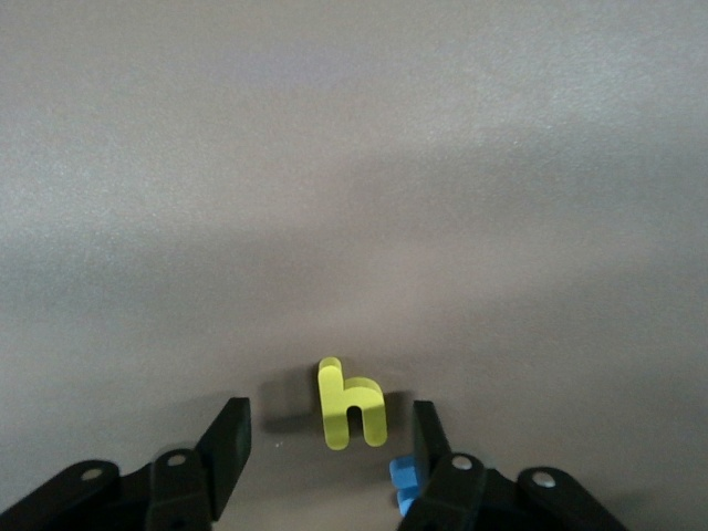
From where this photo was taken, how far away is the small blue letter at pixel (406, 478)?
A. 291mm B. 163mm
B
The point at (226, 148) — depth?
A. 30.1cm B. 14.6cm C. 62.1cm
B
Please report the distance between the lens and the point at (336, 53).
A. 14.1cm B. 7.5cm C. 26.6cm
A
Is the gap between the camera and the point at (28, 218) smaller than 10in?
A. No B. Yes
B
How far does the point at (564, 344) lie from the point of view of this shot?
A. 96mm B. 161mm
B
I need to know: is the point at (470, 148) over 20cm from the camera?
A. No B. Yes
A
